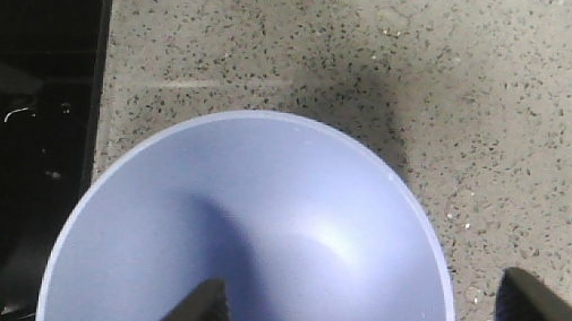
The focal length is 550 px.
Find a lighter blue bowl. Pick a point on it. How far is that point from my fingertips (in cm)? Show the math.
Where the fingertips would meet: pixel (369, 314), depth ≈ 11.7 cm
Lighter blue bowl: pixel (272, 204), depth ≈ 25.5 cm
Forward = object depth − fingertip depth = 25.5 − 11.7 = 13.8 cm
Right of the fingertips ≈ -4.4 cm
Down from the fingertips ≈ -1.4 cm
Straight-line distance = √(forward² + right² + down²) = √(13.8² + (-4.4)² + (-1.4)²) = 14.6 cm
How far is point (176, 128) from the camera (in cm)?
20.6
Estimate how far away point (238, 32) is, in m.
0.29
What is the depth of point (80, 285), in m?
0.21
